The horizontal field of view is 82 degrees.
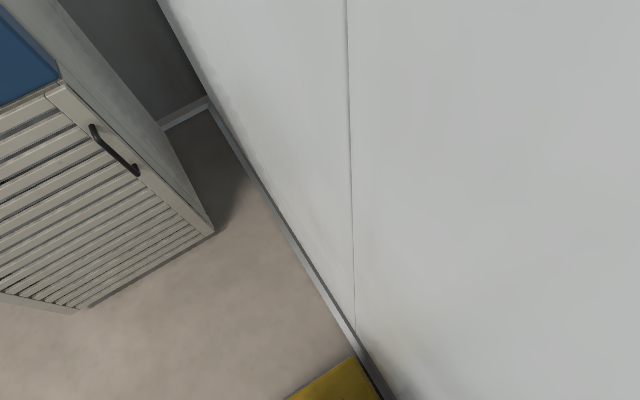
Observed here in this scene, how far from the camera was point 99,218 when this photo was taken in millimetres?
924

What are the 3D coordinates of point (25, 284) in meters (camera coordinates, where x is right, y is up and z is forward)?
(-0.779, -0.223, 0.968)

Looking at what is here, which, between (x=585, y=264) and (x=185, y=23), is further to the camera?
(x=185, y=23)

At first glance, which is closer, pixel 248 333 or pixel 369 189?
pixel 369 189

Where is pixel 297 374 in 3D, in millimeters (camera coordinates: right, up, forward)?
(-70, -539, 1131)

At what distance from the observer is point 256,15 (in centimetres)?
21.1

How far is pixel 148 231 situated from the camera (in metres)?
1.086

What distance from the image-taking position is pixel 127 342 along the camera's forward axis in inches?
47.98

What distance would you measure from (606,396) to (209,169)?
4.864 ft

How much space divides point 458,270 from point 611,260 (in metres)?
0.074

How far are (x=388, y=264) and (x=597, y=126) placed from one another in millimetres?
195

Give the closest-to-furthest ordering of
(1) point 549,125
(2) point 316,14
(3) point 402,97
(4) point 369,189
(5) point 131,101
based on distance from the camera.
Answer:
(1) point 549,125 < (3) point 402,97 < (2) point 316,14 < (4) point 369,189 < (5) point 131,101

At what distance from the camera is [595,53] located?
55mm

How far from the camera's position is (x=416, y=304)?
0.778ft

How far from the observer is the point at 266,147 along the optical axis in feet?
1.828

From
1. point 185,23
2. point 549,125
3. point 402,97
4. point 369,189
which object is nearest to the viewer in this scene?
point 549,125

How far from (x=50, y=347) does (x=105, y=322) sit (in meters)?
0.192

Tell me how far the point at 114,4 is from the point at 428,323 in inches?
52.23

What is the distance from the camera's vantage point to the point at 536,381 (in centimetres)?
13.5

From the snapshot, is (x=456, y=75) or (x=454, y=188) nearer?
(x=456, y=75)

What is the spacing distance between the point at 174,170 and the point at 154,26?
1.661 ft

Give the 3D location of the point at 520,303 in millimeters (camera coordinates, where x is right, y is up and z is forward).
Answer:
(63, -32, 115)

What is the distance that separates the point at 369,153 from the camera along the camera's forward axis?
16.5 cm
